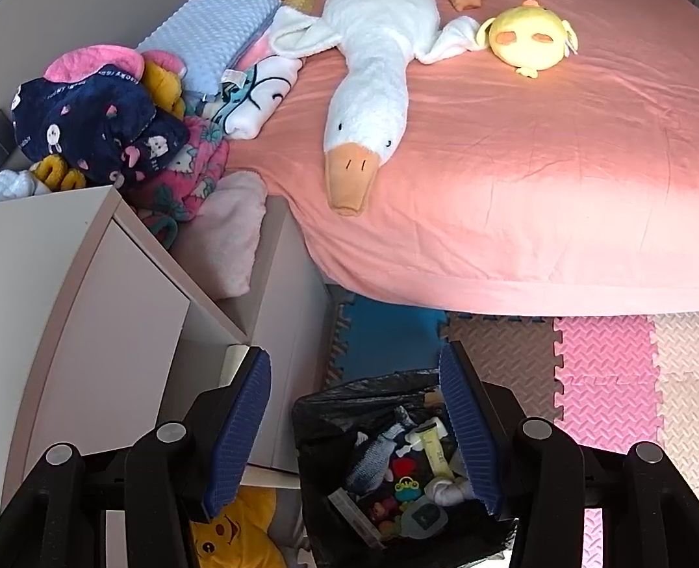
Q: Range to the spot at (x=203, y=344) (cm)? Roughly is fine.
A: Approx. 55 centimetres.
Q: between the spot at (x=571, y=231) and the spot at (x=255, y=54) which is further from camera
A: The spot at (x=255, y=54).
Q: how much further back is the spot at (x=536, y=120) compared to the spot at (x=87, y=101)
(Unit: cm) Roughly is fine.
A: Approx. 20 centimetres.
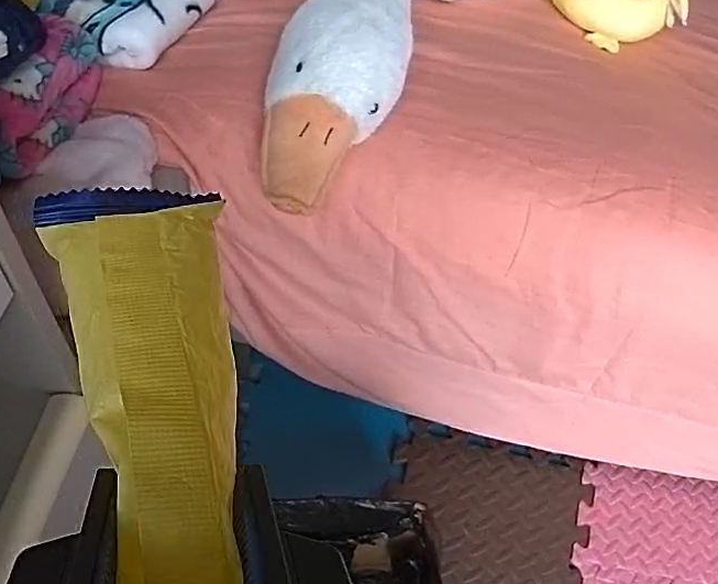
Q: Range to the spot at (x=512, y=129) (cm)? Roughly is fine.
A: Approx. 69 centimetres.
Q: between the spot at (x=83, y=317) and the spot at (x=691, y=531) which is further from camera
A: The spot at (x=691, y=531).
